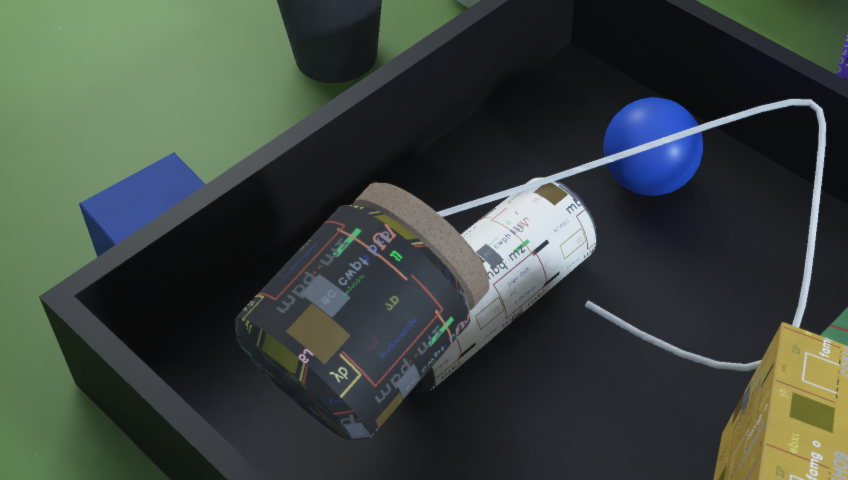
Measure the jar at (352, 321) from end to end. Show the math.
True size ≈ 10.9 cm
Endpoints: (287, 394), (445, 220)
Apparent size = √((445 - 287)² + (394 - 220)²) = 235 px
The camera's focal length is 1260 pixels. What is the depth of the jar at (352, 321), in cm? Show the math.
Distance from the camera = focal length · true size / apparent size = 1260 · 10.9 / 235 = 58.4 cm
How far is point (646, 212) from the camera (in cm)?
73.4
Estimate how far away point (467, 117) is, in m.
0.79
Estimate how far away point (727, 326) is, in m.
0.68
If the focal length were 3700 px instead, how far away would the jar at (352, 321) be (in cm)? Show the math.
Distance from the camera = focal length · true size / apparent size = 3700 · 10.9 / 235 = 171.6 cm
